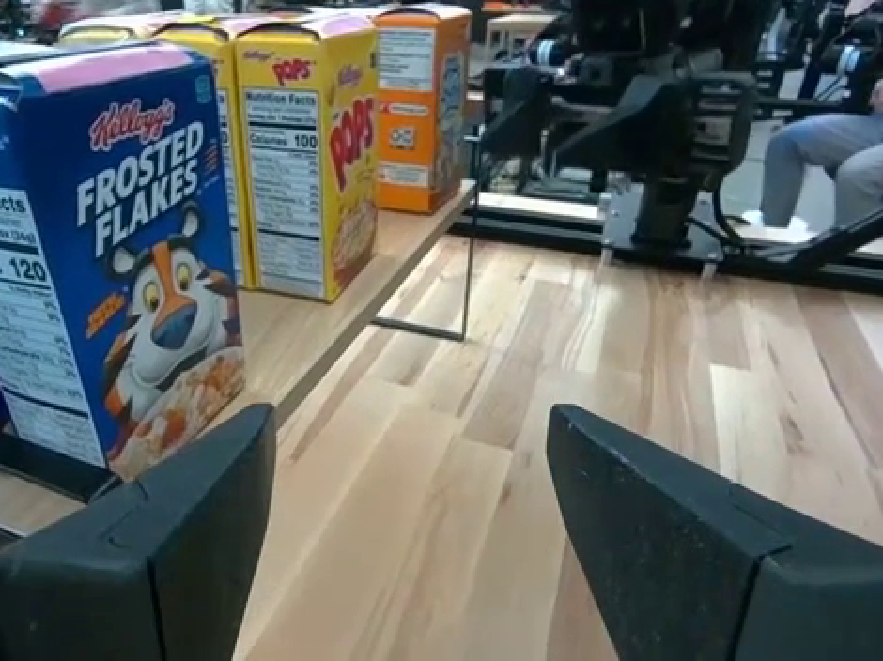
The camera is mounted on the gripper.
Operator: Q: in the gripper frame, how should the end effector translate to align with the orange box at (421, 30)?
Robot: 23 mm to the right and 98 mm up, roughly.
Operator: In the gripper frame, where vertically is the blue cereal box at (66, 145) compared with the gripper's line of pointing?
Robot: 47 mm up relative to the gripper axis.
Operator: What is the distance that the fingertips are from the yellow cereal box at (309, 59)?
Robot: Close to 193 mm.
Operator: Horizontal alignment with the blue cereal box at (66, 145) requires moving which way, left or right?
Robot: I'd say left.
